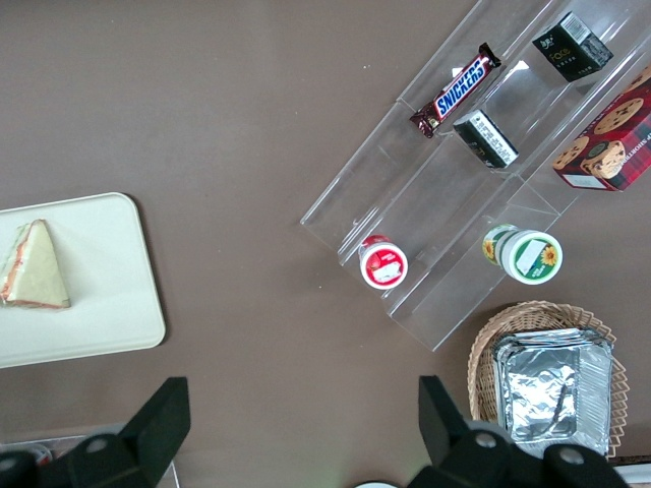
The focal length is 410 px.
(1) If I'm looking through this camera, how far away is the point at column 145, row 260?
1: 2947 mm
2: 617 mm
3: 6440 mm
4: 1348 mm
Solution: 2
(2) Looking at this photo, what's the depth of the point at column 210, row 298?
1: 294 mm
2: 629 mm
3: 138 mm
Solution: 2
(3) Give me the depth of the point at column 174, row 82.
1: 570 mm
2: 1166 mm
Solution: 1
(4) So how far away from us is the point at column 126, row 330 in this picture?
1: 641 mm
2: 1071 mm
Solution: 1
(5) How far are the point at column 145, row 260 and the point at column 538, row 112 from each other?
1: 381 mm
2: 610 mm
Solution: 2
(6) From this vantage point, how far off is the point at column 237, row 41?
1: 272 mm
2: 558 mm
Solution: 2
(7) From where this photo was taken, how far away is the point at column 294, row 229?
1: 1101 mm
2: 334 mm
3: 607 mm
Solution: 3
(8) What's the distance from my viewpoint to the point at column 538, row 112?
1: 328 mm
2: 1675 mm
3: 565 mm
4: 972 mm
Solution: 3
